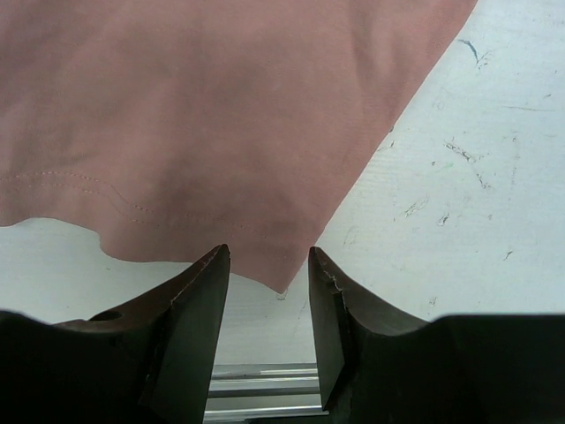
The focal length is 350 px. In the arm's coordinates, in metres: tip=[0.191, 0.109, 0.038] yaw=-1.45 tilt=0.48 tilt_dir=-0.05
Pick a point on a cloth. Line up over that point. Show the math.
Cloth: pixel (177, 128)
Going straight down, the gripper lands at: (265, 227)
Error right in the image ≈ -0.037 m
Error up in the image ≈ 0.050 m
Image right, in the arm's axes = (cos(yaw), sin(yaw)) = (cos(-1.45), sin(-1.45)) = (0.121, -0.993)
Image up, in the arm's axes = (-sin(yaw), cos(yaw)) = (0.993, 0.121)
Move = error right × image right + error up × image up = -0.037 × (0.121, -0.993) + 0.050 × (0.993, 0.121) = (0.045, 0.043) m
New position = tip + move = (0.191, 0.109) + (0.045, 0.043) = (0.236, 0.152) m
Distance to move = √(0.045² + 0.043²) = 0.062 m
Lined up to begin with (within 0.02 m)? 0.062 ≥ 0.02, so no
